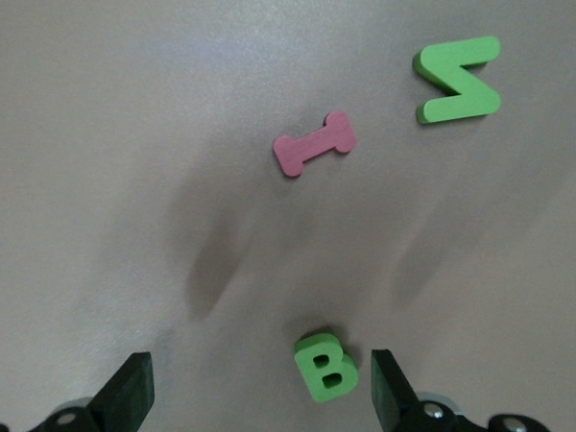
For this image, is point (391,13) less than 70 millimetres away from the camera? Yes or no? no
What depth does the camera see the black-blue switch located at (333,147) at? No black-blue switch in view, so I can't say.
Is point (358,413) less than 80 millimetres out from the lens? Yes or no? no
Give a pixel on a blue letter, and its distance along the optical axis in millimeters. The camera can't see the blue letter from here.
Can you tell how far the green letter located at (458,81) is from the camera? 148 millimetres
